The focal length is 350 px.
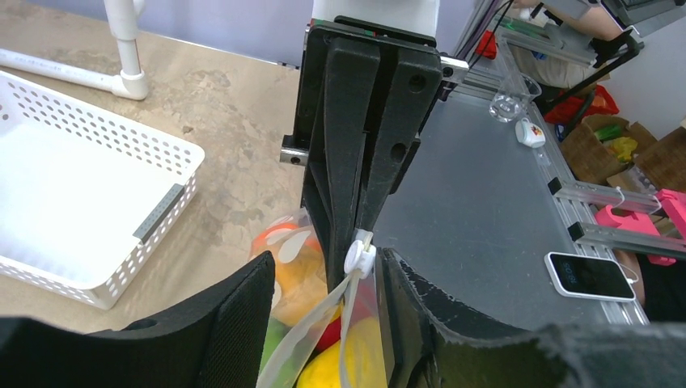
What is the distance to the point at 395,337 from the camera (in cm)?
10.3

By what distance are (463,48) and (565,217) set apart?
0.41 metres

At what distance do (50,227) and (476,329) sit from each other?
51.6 cm

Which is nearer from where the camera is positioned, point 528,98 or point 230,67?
point 230,67

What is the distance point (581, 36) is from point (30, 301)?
166.9 cm

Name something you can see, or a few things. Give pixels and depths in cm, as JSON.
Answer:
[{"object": "phone", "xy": [586, 275], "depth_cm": 58.6}, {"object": "slider", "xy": [358, 259], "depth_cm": 15.3}]

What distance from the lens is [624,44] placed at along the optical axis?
1298mm

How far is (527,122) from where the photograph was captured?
80.7cm

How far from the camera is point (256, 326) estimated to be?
0.11m

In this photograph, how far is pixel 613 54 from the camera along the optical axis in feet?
4.13

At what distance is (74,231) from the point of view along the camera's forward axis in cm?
41.8

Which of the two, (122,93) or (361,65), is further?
(122,93)

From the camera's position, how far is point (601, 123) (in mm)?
2340

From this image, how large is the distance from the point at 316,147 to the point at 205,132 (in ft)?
1.47

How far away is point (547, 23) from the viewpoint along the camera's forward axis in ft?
4.24

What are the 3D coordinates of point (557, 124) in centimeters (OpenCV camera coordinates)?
(153.0, -53.4, 251.9)

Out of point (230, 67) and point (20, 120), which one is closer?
point (20, 120)

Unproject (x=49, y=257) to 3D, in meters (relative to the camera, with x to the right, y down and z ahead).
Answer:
(-0.344, 0.069, 0.395)
